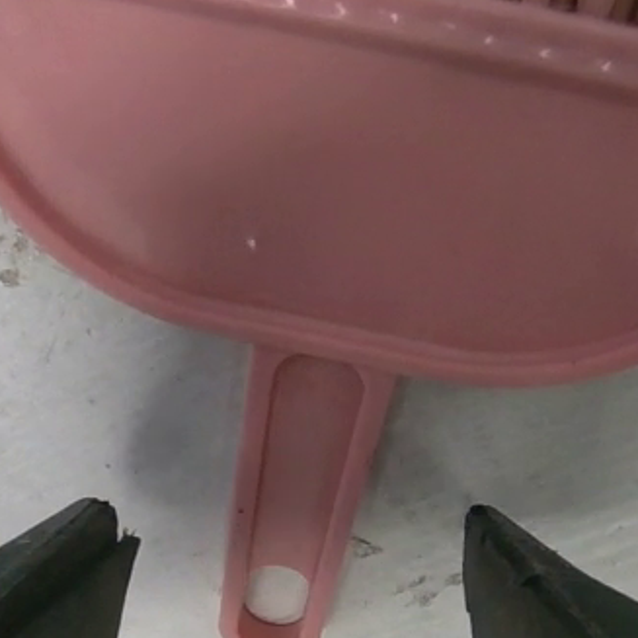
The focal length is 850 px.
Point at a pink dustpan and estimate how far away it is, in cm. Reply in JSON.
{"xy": [404, 178], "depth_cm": 10.8}
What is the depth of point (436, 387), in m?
0.139
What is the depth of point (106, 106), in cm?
10.9
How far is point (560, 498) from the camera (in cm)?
15.0
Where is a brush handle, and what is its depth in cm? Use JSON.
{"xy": [319, 400], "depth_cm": 14.0}
